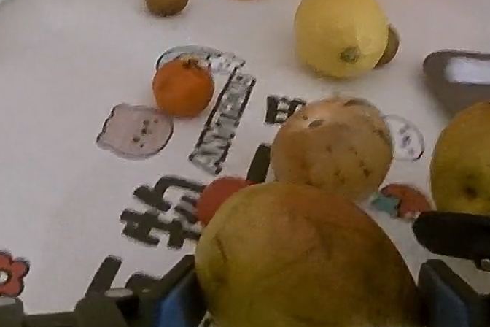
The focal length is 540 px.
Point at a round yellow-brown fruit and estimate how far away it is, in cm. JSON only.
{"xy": [302, 278], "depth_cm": 12.2}
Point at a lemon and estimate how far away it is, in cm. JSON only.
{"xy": [343, 25], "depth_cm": 29.2}
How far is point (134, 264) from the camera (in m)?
0.178
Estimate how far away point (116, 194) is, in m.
0.202
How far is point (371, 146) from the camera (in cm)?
20.5
